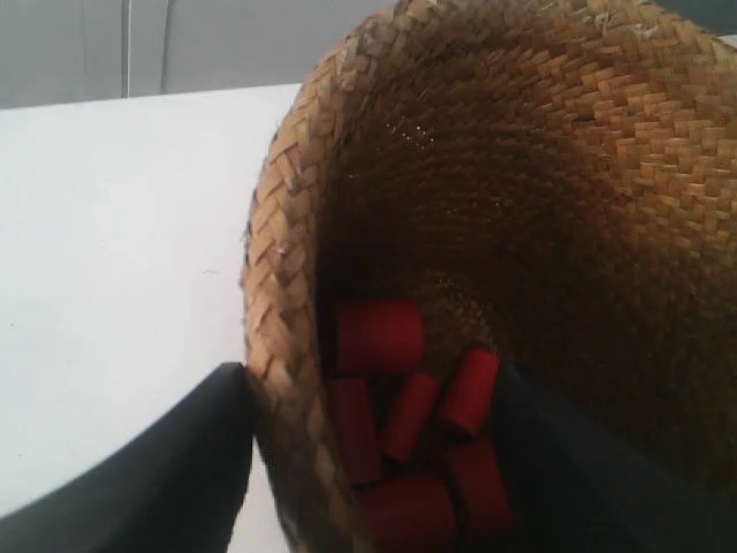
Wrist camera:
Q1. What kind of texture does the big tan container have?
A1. woven, with a braided rim

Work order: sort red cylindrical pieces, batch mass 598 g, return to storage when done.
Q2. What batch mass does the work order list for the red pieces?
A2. 598 g

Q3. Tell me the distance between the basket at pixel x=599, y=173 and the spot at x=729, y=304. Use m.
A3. about 0.085 m

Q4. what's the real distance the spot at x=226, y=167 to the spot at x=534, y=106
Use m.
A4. about 0.252 m

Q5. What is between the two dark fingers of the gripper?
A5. the basket's rim

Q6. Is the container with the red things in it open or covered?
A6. open

